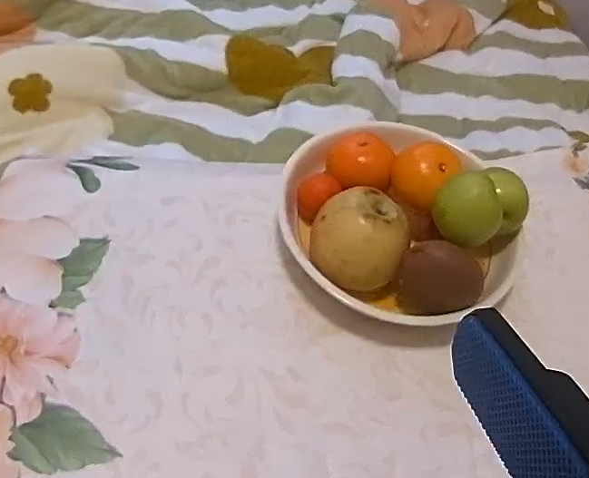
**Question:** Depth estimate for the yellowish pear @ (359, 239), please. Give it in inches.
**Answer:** 14.6 in

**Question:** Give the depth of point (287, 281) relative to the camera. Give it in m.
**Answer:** 0.414 m

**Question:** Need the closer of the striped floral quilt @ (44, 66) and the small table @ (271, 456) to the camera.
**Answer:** The small table

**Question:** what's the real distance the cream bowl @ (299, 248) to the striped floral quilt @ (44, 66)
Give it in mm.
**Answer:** 562 mm

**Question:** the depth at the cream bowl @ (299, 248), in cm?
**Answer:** 39.7 cm

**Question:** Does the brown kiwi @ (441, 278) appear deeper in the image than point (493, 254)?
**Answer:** No

